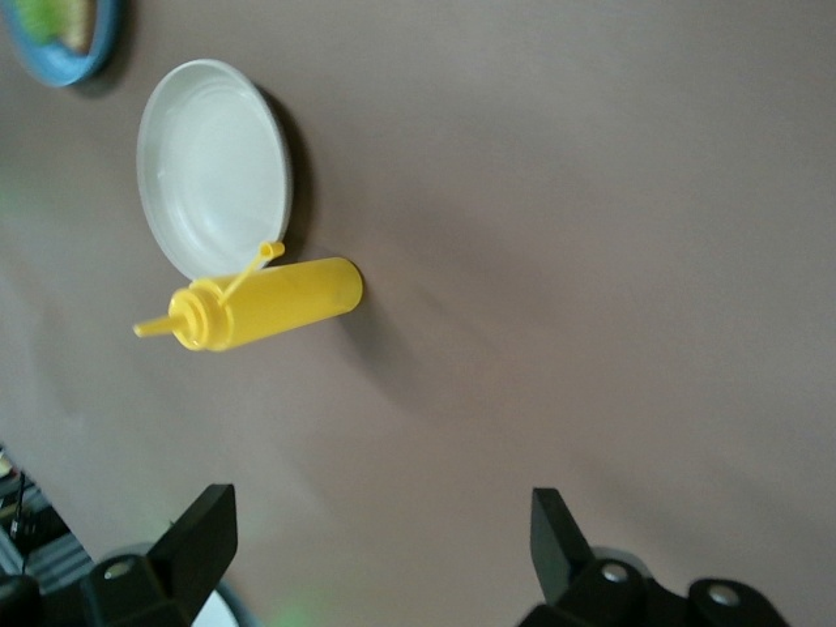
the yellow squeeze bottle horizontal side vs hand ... left
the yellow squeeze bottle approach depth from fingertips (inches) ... 6
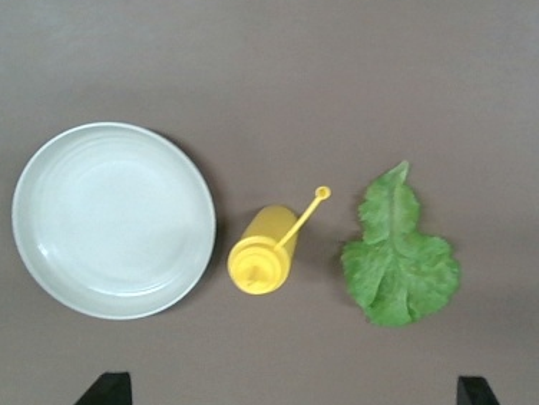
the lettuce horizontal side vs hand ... right
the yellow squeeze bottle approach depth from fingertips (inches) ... 10
